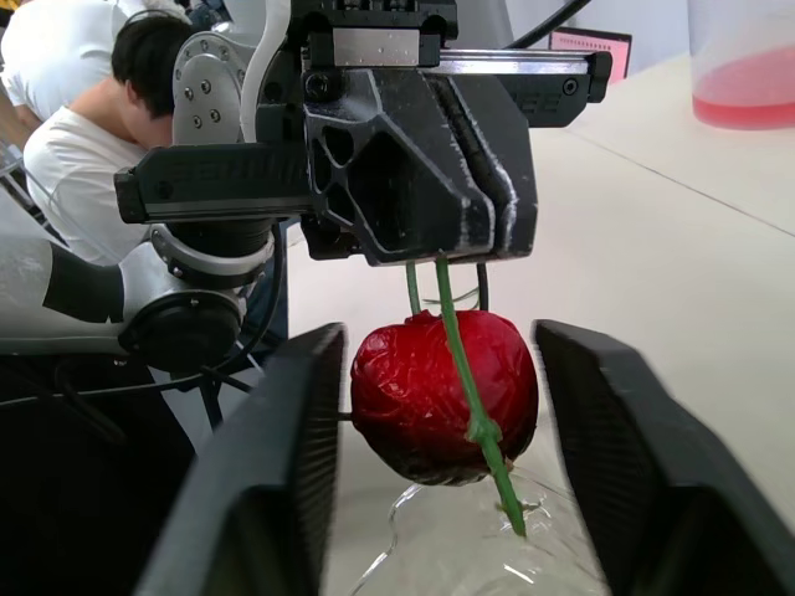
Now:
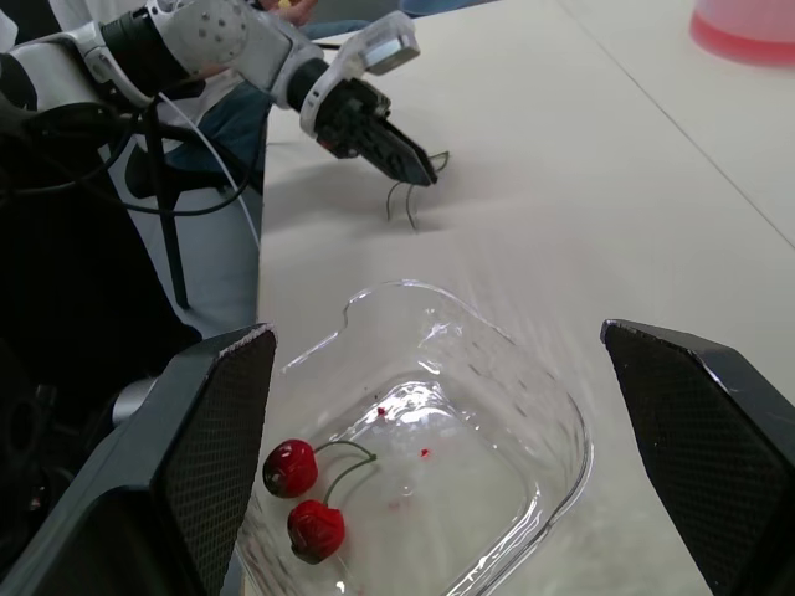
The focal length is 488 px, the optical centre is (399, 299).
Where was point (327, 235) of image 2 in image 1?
hidden
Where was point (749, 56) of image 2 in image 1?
[768, 119]
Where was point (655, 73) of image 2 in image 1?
[672, 160]
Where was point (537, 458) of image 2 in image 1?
out of view
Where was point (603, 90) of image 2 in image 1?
[622, 188]
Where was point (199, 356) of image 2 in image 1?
on the gripper
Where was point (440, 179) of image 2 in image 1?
hidden
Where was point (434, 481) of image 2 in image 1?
out of view
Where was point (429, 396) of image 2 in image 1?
out of view
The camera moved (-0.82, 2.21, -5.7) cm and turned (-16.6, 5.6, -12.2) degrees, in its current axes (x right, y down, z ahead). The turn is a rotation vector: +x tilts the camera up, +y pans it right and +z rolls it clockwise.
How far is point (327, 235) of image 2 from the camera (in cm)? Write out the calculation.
In image 1: hidden, so can't triangulate
Estimated depth ≈ 41.8 cm
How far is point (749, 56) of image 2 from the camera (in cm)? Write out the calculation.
In image 1: (768, 119)
Lens distortion: small
Corrected for the turn = (768, 119) rotated by (16.6, -5.6, 12.2) degrees = (786, 46)
Shift in x = 786 − 749 = 37 px
Pixels from centre = 786 − 399 = 387 px
Depth = (focal length × move right − pixels from centre × move ahead) / shift = (488 × (-0.82) − 387 × (-5.7)) / 37 = (-400.16 − (-2205.9)) / 37 = 1805.74 / 37 = 48.8 cm
